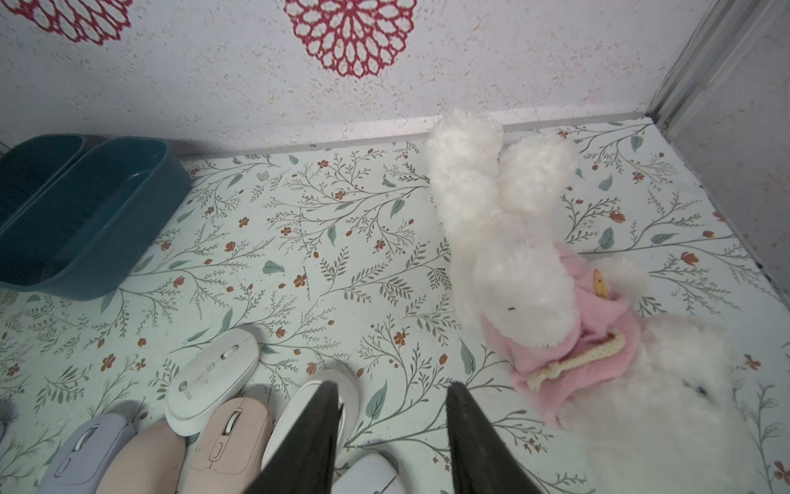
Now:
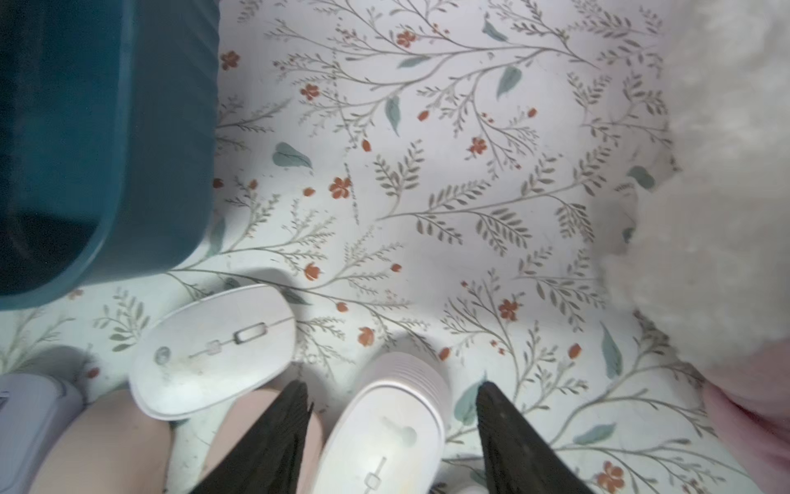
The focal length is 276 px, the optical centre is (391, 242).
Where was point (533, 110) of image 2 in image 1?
[412, 220]
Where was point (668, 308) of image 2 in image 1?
[462, 312]
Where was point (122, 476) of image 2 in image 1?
[154, 468]
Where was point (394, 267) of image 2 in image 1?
[330, 322]
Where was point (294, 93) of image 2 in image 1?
[277, 233]
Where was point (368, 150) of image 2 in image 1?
[317, 256]
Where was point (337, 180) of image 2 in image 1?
[298, 276]
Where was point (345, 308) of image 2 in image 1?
[299, 352]
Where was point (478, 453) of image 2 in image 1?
[383, 438]
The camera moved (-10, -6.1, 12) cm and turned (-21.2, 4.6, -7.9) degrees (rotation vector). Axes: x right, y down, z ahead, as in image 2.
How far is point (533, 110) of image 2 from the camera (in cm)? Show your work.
In image 1: (412, 220)
Lens distortion: small, but non-square pixels can throw off triangulation
Estimated depth ≈ 21.7 cm
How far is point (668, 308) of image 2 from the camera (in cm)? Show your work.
In image 1: (462, 312)
Lens distortion: small
With the camera's turn undone = (462, 312) rotated by (21.2, -4.6, 7.9) degrees = (434, 215)
Parallax in x = 434 − 668 = -234 px
Pixels from centre = 434 − 391 = 43 px
Depth = (focal length × move right − pixels from centre × move ahead) ÷ parallax = (276 × (-10) − 43 × 12) ÷ (-234) = (-2760 − 516) ÷ (-234) = -3276 ÷ (-234) = 14.0 cm
